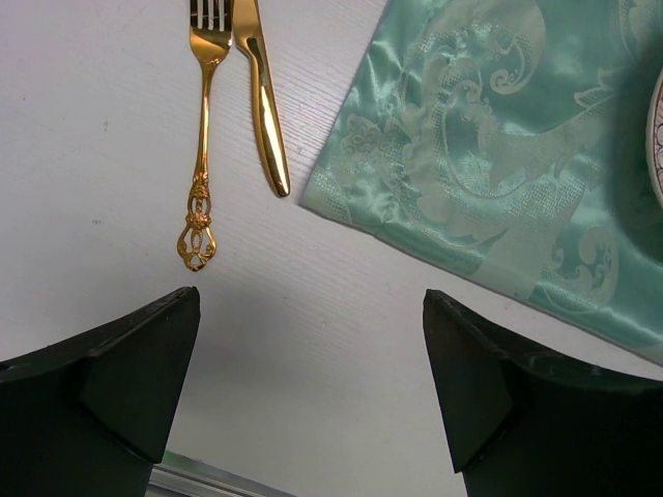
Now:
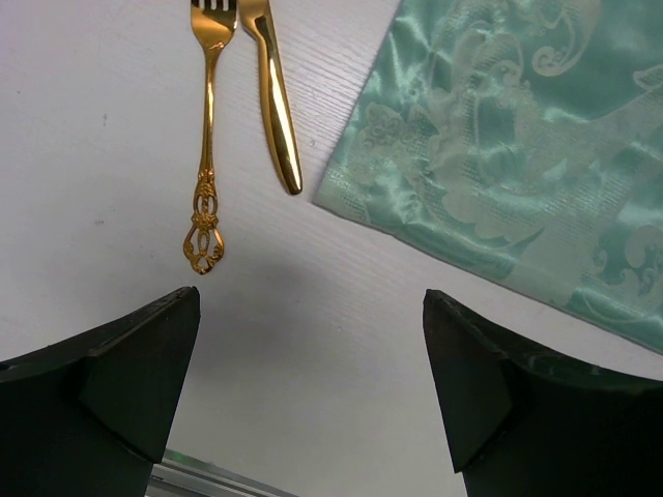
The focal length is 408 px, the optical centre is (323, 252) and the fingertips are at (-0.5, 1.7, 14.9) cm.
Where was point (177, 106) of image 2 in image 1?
[175, 115]
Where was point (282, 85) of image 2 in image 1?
[272, 98]
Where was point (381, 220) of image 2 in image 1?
[362, 219]
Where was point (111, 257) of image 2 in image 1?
[106, 255]
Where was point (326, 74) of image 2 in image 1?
[312, 89]
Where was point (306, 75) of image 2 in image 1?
[293, 89]
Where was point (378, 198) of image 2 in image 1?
[359, 199]
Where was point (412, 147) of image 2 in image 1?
[389, 154]
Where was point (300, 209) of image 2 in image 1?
[288, 211]
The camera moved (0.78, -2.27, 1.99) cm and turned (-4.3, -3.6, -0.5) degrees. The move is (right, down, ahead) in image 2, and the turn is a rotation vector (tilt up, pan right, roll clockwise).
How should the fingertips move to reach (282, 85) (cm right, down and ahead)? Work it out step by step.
In image 1: (272, 98)
Lens distortion: small
With the camera's turn undone = (272, 98) rotated by (4.3, 3.6, 0.5) degrees = (298, 63)
Disparity in y = 63 - 85 = -22 px
Pixels from centre = 63 - 252 = -189 px
Depth = (focal length * move down - pixels from centre * move ahead) / disparity = (408 * (-2.27) - (-189) * 1.99) / (-22) = (-926.16 - (-376.11)) / (-22) = -550.05 / (-22) = 25.0 cm
Right of the camera = (x - centre x) * depth / focal length = (282 - 323) * 25.0 / 408 = -2.5 cm
Down from the camera = (y - centre y) * depth / focal length = (85 - 252) * 25.0 / 408 = -10.2 cm
Offset = (right, down, depth) - fingertips = (-2.5, -10.2, 25.0) - (-0.5, 1.7, 14.9) = (-2.0, -11.9, 10.1) cm
Would closing now pinch that exact spot? no
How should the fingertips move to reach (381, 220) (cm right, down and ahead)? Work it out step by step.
In image 1: (362, 219)
Lens distortion: small
With the camera's turn undone = (362, 219) rotated by (4.3, 3.6, 0.5) degrees = (389, 188)
Disparity in y = 188 - 220 = -32 px
Pixels from centre = 188 - 252 = -64 px
Depth = (focal length * move down - pixels from centre * move ahead) / disparity = (408 * (-2.27) - (-64) * 1.99) / (-32) = (-926.16 - (-127.36)) / (-32) = -798.8 / (-32) = 25.0 cm
Right of the camera = (x - centre x) * depth / focal length = (381 - 323) * 25.0 / 408 = 3.6 cm
Down from the camera = (y - centre y) * depth / focal length = (220 - 252) * 25.0 / 408 = -2.0 cm
Offset = (right, down, depth) - fingertips = (3.6, -2.0, 25.0) - (-0.5, 1.7, 14.9) = (4.1, -3.7, 10.1) cm
Would closing now pinch that exact spot? no
